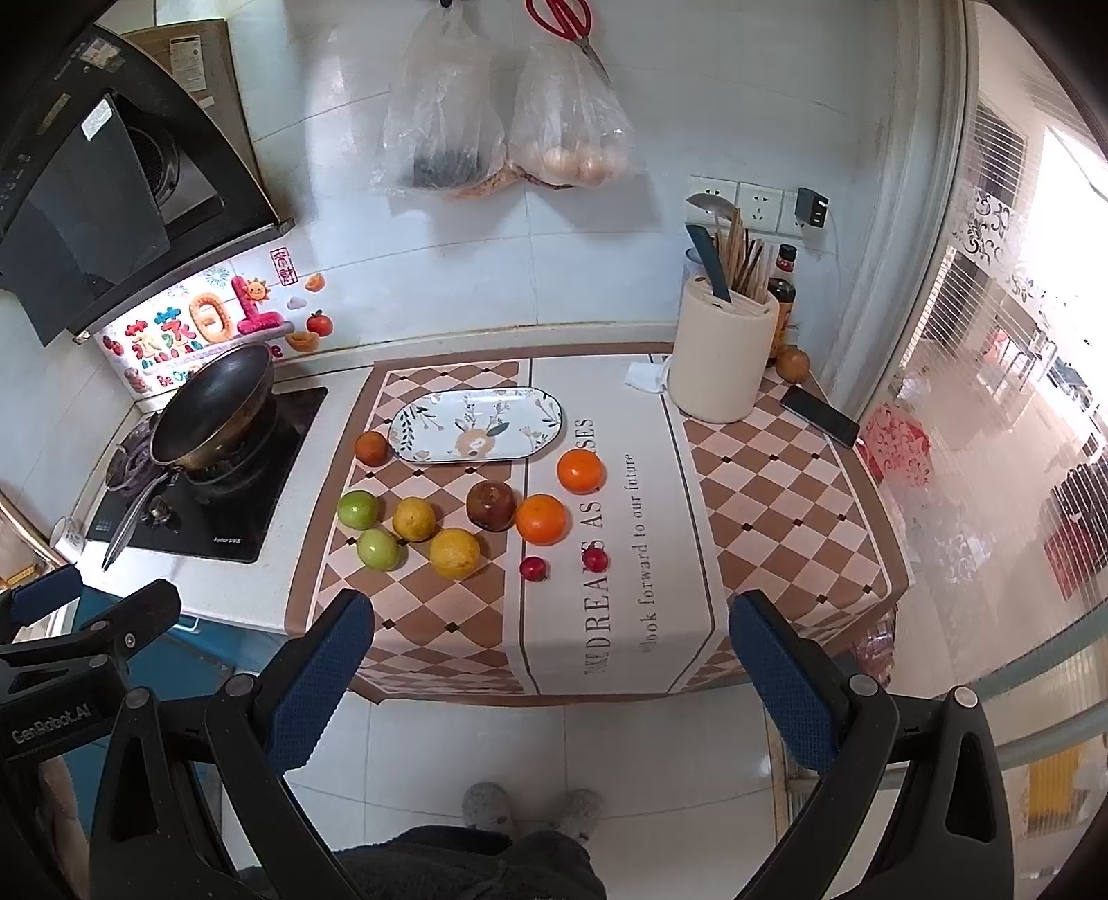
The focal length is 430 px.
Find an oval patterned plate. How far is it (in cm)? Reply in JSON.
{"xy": [475, 424], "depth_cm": 67.7}
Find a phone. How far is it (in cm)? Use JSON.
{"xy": [819, 416], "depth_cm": 64.7}
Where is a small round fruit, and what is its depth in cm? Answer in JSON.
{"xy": [791, 362], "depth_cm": 68.9}
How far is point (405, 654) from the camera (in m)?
0.491
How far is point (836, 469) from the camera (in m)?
0.583
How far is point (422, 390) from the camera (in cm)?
75.7
